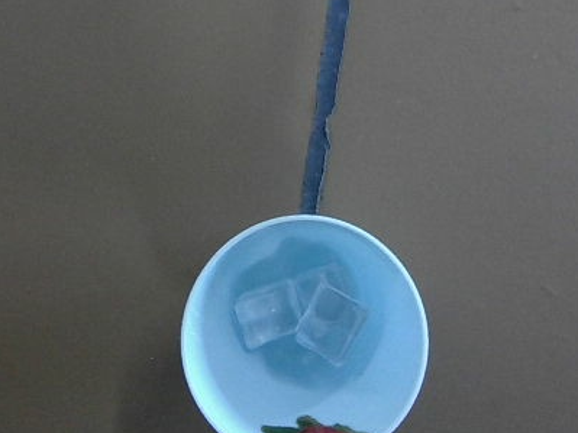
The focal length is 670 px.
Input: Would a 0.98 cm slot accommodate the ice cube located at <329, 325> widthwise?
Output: no
